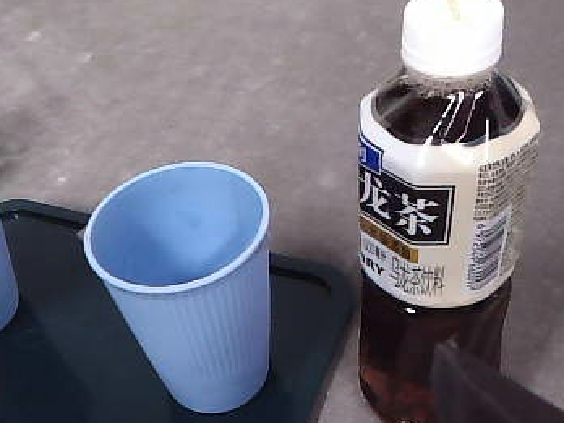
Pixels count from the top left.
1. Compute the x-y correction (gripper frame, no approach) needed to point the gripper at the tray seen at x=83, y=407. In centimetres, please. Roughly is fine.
Left 7cm and down 17cm
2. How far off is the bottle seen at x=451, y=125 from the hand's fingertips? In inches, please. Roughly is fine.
6in
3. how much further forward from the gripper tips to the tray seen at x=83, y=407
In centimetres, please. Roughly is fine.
21cm
